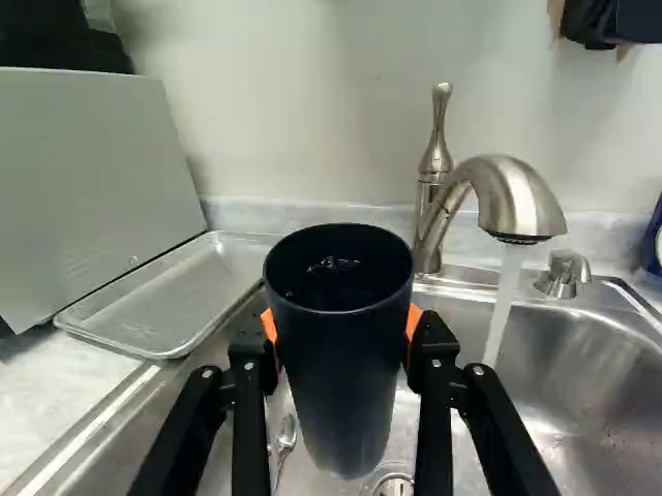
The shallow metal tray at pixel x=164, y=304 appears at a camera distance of 38.9 cm.
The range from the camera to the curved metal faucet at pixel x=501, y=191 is 17.5 cm.
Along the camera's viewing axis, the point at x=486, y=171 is 19.4 cm out.
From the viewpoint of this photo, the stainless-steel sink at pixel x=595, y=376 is 33.7 cm away.
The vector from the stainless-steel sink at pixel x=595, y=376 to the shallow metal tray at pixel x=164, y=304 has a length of 64.5 cm.
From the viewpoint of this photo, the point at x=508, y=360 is 39.2 cm away.
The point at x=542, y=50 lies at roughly 33.4 cm from the camera.
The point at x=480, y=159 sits 20.9 cm from the camera.
